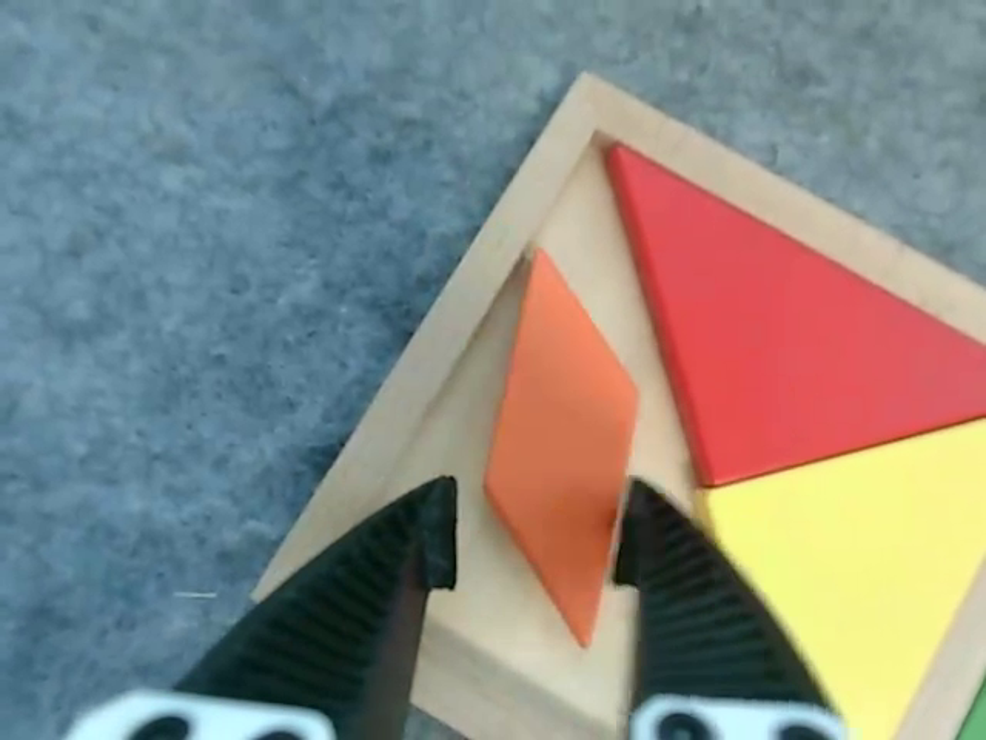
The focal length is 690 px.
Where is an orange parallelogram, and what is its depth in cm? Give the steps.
Location: (564, 447)
Opposite edges: (492, 435), (627, 459)
Span in the image = sqrt((627 - 492)^2 + (459 - 435)^2) = 137 px
Real span ≈ 2.6 cm
Distance from the camera = focal length * real span / span in the image = 690 * 2.6 / 137 = 13.1 cm
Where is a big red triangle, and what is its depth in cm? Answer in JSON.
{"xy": [786, 370], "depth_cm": 13.1}
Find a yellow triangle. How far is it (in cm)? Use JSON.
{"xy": [838, 569], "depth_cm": 12.7}
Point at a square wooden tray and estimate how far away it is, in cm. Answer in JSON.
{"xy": [432, 363], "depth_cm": 13.4}
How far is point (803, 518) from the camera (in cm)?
12.8
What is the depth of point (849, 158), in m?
0.147
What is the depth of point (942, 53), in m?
0.150
